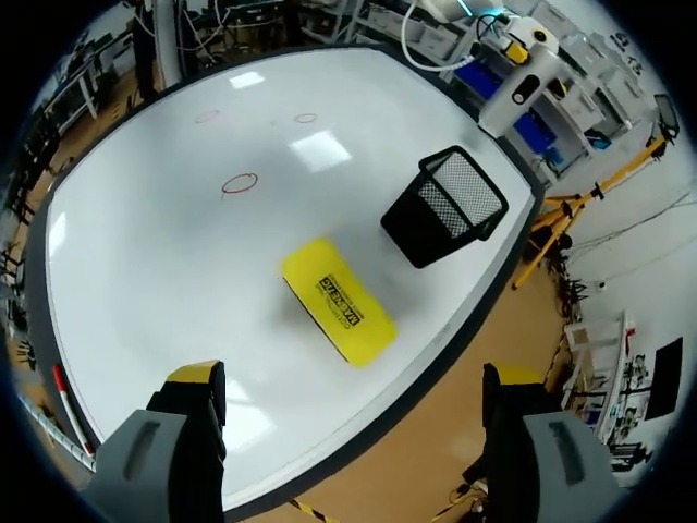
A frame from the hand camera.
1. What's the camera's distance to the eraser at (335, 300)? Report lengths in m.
Somewhere near 0.184 m.
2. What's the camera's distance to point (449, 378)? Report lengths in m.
Somewhere near 1.045 m.
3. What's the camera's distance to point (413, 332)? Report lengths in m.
Somewhere near 0.223 m.
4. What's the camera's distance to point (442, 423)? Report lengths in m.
Somewhere near 0.962 m.
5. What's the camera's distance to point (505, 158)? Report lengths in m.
Somewhere near 0.400 m.
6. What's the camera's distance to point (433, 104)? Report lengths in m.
Somewhere near 0.382 m.
